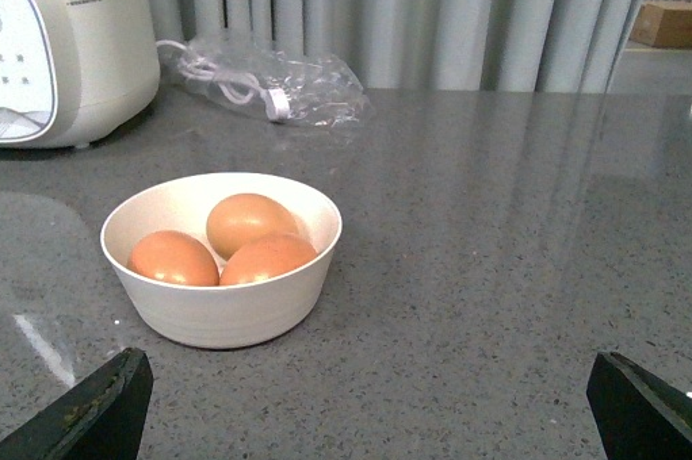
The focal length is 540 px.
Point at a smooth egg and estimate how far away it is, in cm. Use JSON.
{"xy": [169, 257], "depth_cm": 25.4}
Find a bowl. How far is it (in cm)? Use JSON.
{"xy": [232, 315], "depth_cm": 23.4}
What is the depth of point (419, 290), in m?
0.305
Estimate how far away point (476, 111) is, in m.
0.609
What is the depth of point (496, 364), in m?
0.254
